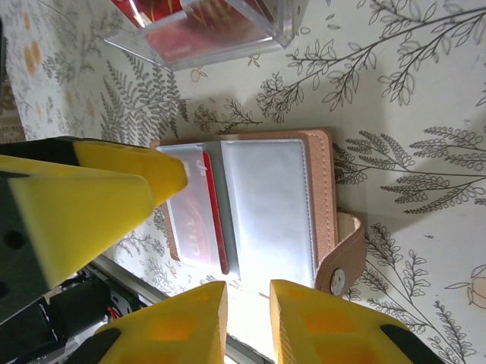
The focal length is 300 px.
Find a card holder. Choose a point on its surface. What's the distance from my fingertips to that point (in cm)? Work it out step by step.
Where the fingertips would meet: at (249, 294), depth ≈ 9.3 cm
Card holder: at (284, 227), depth ≈ 16.0 cm
Ahead = object depth − fingertip depth = 16.0 − 9.3 = 6.7 cm
Right of the fingertips ≈ 2.0 cm
Down from the fingertips ≈ -1.1 cm
Total distance = √(ahead² + right² + down²) = √(6.7² + 2.0² + (-1.1)²) = 7.1 cm
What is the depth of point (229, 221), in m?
0.190
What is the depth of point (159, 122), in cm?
23.4
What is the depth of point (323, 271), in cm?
10.3
